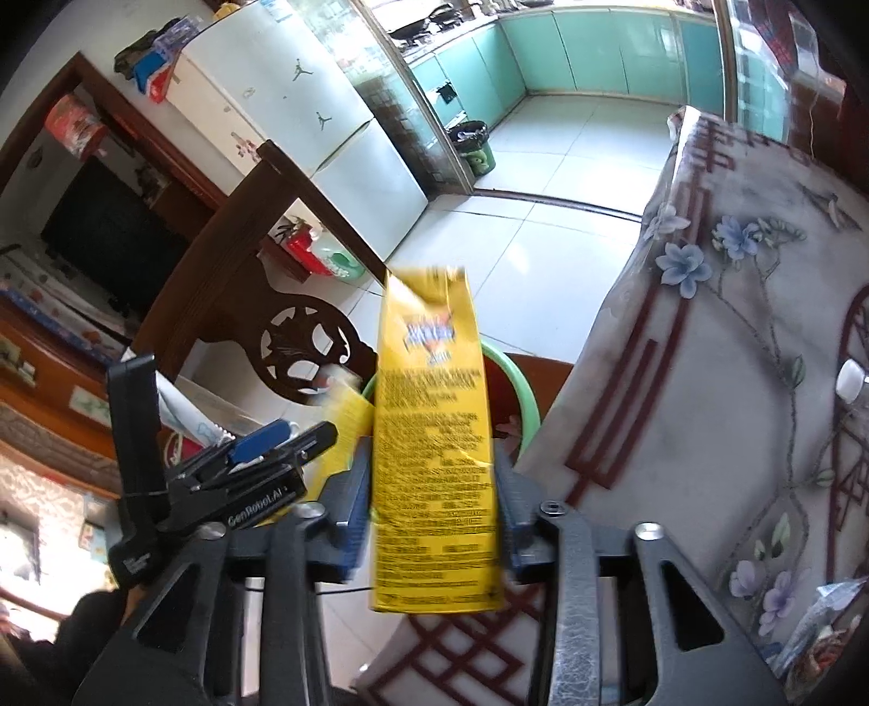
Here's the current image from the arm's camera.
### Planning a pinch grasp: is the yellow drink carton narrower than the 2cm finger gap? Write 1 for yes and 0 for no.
0

